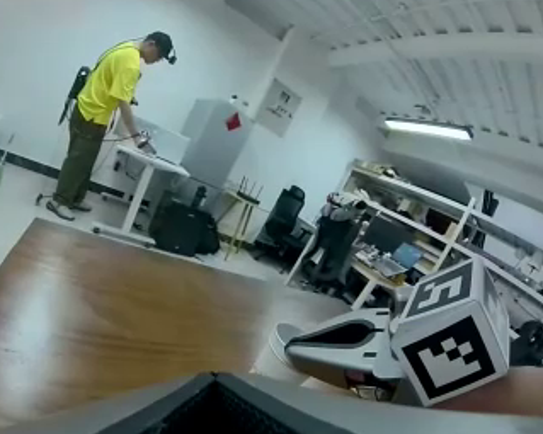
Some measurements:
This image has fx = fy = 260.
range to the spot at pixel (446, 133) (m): 2.75
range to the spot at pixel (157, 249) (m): 2.12
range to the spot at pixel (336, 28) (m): 2.65
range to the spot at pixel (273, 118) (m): 3.14
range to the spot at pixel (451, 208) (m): 2.94
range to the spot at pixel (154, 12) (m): 2.20
